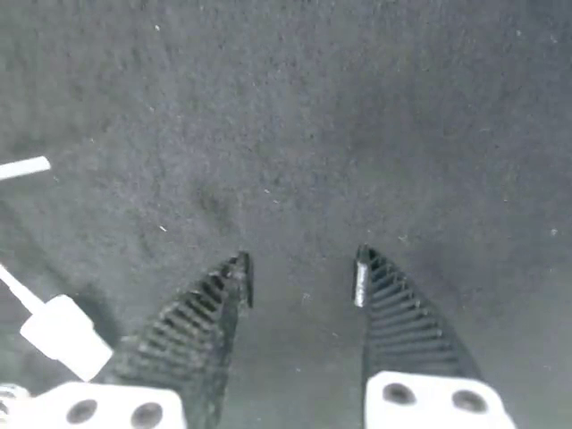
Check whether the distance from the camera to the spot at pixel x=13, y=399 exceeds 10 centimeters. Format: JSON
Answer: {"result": true}
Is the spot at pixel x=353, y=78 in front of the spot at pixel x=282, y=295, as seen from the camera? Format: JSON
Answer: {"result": true}
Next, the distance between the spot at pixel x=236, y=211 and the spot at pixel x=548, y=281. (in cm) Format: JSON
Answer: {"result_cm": 15.6}
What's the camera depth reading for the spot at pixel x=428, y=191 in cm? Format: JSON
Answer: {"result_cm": 18.3}
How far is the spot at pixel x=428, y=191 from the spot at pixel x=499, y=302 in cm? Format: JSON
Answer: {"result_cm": 7.2}
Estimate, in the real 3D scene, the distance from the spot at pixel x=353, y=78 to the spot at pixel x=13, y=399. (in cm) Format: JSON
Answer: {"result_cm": 23.2}
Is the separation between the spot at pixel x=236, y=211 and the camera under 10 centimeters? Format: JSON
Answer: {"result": false}
